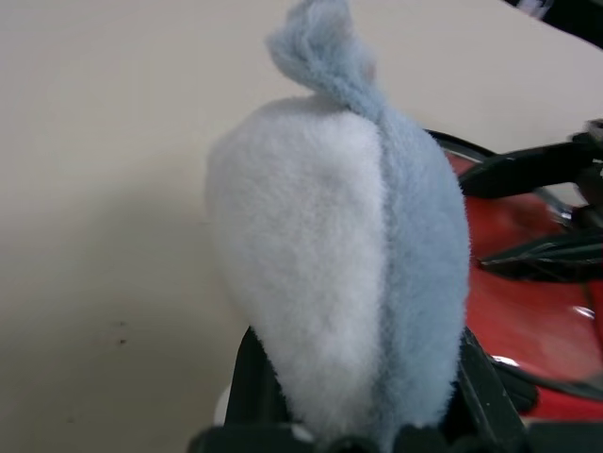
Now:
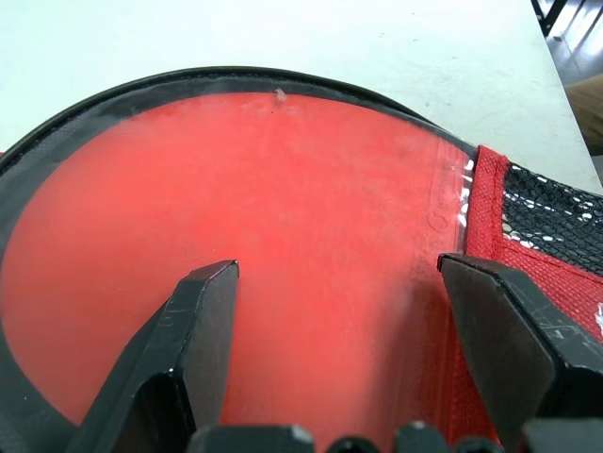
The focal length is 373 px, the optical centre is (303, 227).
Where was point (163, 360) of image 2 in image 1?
on the gripper
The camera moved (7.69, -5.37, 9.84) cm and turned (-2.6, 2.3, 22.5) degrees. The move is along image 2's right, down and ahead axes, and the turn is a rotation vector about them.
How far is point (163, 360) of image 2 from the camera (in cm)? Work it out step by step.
In image 1: it moves with the camera, so can't triangulate
Depth: about 6.1 cm
